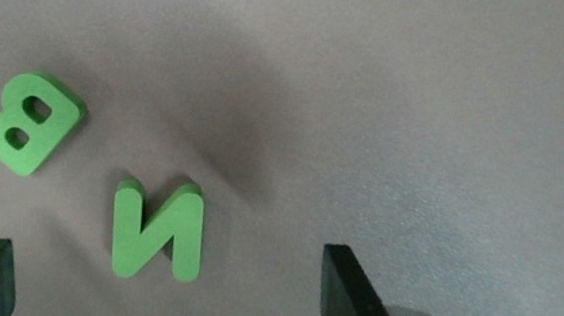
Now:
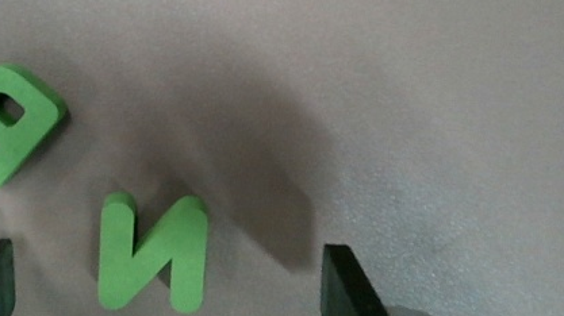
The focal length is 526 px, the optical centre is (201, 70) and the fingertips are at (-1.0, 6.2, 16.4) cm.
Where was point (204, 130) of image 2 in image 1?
[204, 127]
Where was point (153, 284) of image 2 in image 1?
[158, 257]
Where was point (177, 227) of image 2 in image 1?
[178, 210]
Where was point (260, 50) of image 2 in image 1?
[260, 50]
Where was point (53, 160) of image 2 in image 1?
[75, 151]
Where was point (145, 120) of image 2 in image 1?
[154, 118]
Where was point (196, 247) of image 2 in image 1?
[194, 227]
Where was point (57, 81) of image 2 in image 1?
[78, 85]
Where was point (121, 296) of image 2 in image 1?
[131, 266]
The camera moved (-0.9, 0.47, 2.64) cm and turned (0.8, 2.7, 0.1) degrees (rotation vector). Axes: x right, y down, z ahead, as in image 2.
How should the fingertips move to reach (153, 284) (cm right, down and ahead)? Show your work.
Same point in image 1: (158, 257)
Lens distortion: small
With the camera's turn undone = (158, 257) rotated by (-0.8, -2.7, -0.1) degrees = (133, 266)
Disparity in x = 133 - 153 = -20 px
Pixels from centre = 133 - 201 = -68 px
Depth = (focal length * move right - pixels from centre * move ahead) / disparity = (526 * (-0.9) - (-68) * 2.64) / (-20) = (-473.4 - (-179.52)) / (-20) = -293.88 / (-20) = 14.7 cm
Right of the camera = (x - centre x) * depth / focal length = (153 - 201) * 14.7 / 526 = -1.3 cm
Down from the camera = (y - centre y) * depth / focal length = (284 - 70) * 14.7 / 526 = 6.0 cm
Offset = (right, down, depth) - fingertips = (-1.3, 6.0, 14.7) - (-1.0, 6.2, 16.4) = (-0.3, -0.2, -1.7) cm
Between the fingers? yes
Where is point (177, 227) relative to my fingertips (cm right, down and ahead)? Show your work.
Same point in image 1: (178, 210)
Lens distortion: small
With the camera's turn undone = (178, 210) rotated by (-0.8, -2.7, -0.1) degrees = (153, 218)
Disparity in x = 153 - 177 = -24 px
Pixels from centre = 153 - 201 = -48 px
Depth = (focal length * move right - pixels from centre * move ahead) / disparity = (526 * (-0.9) - (-48) * 2.64) / (-24) = (-473.4 - (-126.72)) / (-24) = -346.68 / (-24) = 14.4 cm
Right of the camera = (x - centre x) * depth / focal length = (177 - 201) * 14.4 / 526 = -0.7 cm
Down from the camera = (y - centre y) * depth / focal length = (227 - 70) * 14.4 / 526 = 4.3 cm
Offset = (right, down, depth) - fingertips = (-0.7, 4.3, 14.4) - (-1.0, 6.2, 16.4) = (0.3, -1.9, -2.0) cm
Between the fingers? no
